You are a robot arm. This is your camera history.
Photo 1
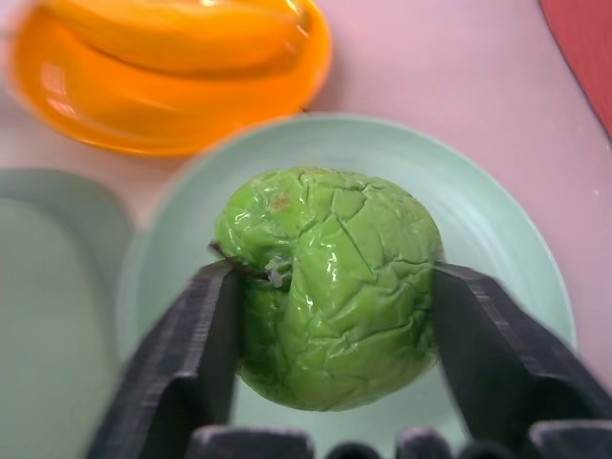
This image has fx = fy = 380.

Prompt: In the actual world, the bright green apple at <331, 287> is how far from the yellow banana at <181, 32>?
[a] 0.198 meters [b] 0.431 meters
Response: [a]

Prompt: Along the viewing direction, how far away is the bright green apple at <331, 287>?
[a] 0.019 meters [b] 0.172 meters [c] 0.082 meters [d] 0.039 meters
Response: [c]

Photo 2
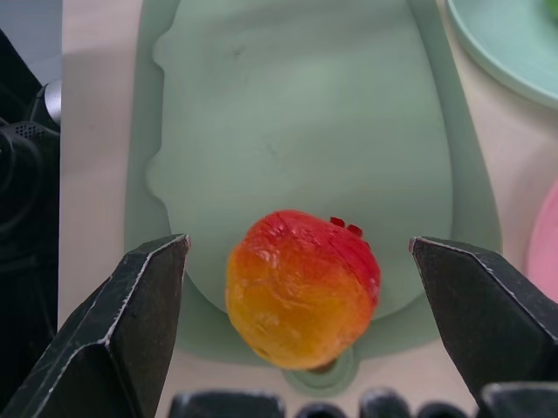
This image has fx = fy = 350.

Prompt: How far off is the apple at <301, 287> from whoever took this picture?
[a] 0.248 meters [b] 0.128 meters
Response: [b]

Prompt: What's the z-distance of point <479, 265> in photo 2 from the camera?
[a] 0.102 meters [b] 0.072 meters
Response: [b]

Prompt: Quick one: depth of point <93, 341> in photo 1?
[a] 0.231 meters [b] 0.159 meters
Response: [b]

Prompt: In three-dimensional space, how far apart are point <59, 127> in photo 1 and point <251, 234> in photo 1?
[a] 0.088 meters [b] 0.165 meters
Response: [b]

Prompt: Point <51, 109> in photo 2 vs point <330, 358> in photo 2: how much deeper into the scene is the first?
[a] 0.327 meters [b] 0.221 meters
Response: [b]

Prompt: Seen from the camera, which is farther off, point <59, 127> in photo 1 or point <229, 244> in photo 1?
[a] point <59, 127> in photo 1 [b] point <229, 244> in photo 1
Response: [a]

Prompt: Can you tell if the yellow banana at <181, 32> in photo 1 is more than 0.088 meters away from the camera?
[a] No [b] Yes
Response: [b]

